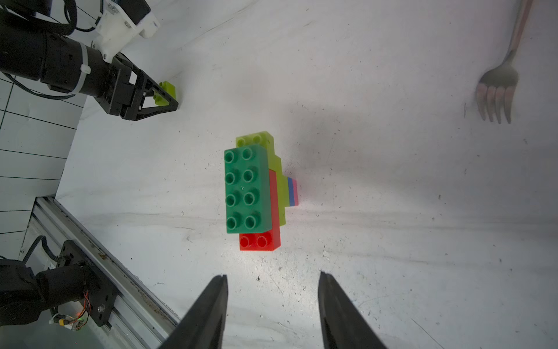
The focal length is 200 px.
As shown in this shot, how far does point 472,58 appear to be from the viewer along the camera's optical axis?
0.658 feet

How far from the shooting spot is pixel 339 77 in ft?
0.83

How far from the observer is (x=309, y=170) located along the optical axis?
253mm

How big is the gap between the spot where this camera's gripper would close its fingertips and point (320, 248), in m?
0.16

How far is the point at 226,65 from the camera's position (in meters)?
0.33

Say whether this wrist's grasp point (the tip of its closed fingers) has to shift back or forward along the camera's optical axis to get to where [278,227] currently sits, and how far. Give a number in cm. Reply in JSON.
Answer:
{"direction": "forward", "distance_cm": 8.0}

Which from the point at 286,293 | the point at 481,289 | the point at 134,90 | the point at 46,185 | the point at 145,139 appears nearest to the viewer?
the point at 481,289

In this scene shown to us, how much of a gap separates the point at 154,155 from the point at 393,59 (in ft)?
1.32

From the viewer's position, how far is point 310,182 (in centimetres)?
25.1

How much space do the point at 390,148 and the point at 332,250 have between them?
0.13 metres

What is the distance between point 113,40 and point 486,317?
1.651 ft

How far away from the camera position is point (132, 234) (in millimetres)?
369

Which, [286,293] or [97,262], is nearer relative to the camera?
[286,293]

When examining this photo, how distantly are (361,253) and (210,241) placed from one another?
0.696ft

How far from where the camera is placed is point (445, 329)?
18.6cm

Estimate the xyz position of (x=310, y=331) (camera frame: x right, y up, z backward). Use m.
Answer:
(0.046, -0.173, -0.232)

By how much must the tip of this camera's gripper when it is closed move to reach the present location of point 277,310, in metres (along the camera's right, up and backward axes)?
(0.007, -0.111, -0.154)

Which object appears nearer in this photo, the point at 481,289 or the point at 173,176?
the point at 481,289

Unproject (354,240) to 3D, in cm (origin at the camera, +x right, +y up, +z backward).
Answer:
(9.6, -7.0, -22.4)

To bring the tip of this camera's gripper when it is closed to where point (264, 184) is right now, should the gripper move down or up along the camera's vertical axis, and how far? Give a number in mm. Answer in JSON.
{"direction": "up", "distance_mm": 44}

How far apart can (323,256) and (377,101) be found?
0.18m

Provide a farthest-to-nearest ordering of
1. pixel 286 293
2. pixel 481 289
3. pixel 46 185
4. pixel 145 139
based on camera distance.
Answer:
pixel 46 185 → pixel 145 139 → pixel 286 293 → pixel 481 289

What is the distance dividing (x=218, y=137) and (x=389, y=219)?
0.26m

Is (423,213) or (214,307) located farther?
(423,213)

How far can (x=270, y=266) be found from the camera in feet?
0.85

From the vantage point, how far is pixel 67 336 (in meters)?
0.40

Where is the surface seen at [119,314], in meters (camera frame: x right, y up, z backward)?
(-0.279, -0.239, -0.357)
